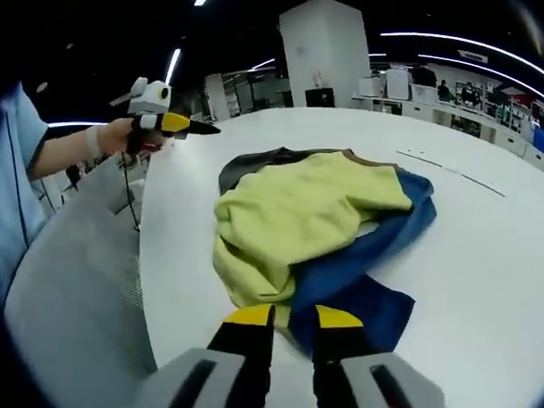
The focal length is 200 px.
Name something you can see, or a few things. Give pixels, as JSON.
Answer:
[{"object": "light blue sleeve", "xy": [27, 121]}]

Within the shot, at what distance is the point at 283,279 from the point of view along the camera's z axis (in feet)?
0.487

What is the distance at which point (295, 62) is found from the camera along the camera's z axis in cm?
251.8

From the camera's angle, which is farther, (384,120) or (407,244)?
(384,120)

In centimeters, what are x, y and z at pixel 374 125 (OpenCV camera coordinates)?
(38.3, -30.6, 62.8)

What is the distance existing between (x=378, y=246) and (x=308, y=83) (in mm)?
3036

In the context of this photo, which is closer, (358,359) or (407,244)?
(358,359)

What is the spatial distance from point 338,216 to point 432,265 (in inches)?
4.54

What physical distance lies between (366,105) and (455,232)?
288.1 cm

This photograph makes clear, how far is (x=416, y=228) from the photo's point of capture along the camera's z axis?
0.559 feet

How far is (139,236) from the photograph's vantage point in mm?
307

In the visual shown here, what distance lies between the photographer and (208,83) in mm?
4842

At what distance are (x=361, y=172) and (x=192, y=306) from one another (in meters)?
0.312

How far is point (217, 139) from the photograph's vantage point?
0.860m

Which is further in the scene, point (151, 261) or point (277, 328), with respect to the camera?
point (151, 261)

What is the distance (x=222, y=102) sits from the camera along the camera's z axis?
5.274m

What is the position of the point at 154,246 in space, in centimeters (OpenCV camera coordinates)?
(-19.0, 6.4, 26.7)

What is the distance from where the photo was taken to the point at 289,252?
0.165 meters
